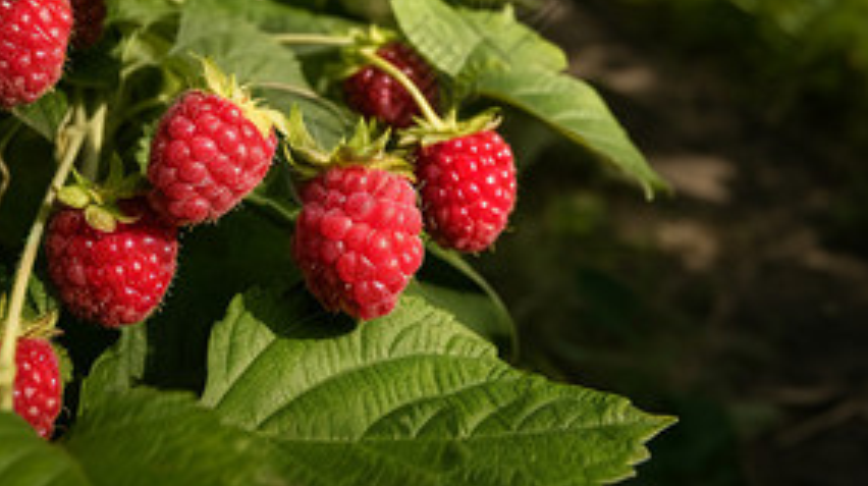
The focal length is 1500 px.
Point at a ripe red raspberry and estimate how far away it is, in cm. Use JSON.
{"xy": [359, 239], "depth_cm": 21.1}
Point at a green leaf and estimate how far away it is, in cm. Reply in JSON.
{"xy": [514, 71], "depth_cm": 25.9}
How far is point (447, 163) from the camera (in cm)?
23.8
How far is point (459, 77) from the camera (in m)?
0.249
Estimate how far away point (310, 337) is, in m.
0.225
